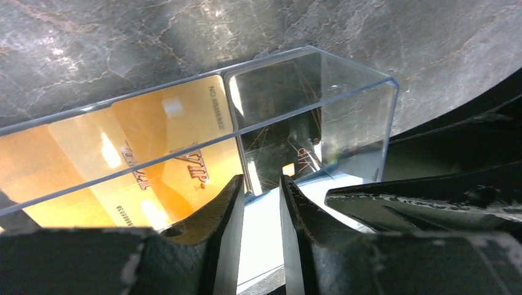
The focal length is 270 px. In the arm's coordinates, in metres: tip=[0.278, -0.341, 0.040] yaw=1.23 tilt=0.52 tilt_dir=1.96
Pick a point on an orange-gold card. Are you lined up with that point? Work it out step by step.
Orange-gold card: at (39, 172)
Going straight down, the gripper lands at: (246, 158)
Error right in the picture ≈ -0.104 m
Error up in the picture ≈ 0.016 m (measured parallel to the ground, though from here the point appears below the landing spot)
Picture right, in the arm's axes = (cos(yaw), sin(yaw)) = (cos(1.23), sin(1.23)) = (0.334, 0.942)
Picture up, in the arm's axes = (-sin(yaw), cos(yaw)) = (-0.942, 0.334)
Move = error right · picture right + error up · picture up = -0.104 · (0.334, 0.942) + 0.016 · (-0.942, 0.334) = (-0.050, -0.093) m
Target = tip + move = (0.278, -0.341) + (-0.050, -0.093) = (0.228, -0.434) m
Distance to move = √((-0.050)² + (-0.093)²) = 0.106 m
Lined up (within 0.02 m)? 0.106 ≥ 0.02, so no
